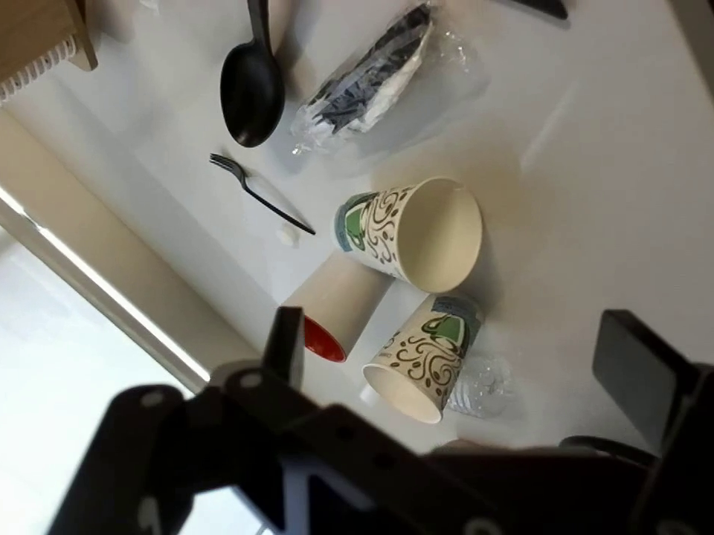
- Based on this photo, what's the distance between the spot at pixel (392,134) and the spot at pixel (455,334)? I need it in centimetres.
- about 20.2 centimetres
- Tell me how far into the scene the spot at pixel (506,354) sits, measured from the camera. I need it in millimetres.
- about 575 millimetres
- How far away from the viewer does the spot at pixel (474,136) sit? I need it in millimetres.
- about 383 millimetres
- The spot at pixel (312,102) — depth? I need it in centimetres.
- about 42.9 centimetres
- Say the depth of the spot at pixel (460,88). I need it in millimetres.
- about 358 millimetres
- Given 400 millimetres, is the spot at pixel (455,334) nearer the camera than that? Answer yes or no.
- no
